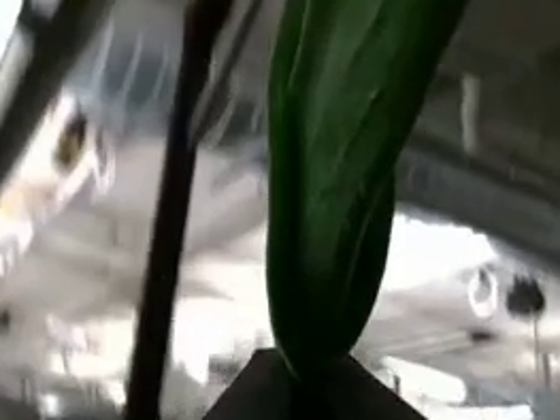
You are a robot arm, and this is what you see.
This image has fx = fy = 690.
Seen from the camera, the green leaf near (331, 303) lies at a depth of 0.3 feet.
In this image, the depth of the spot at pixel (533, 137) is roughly 10.5 feet.
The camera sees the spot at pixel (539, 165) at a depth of 10.9 feet.
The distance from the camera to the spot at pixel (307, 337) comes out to 0.3 feet.
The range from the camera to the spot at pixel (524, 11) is 7.7 feet.
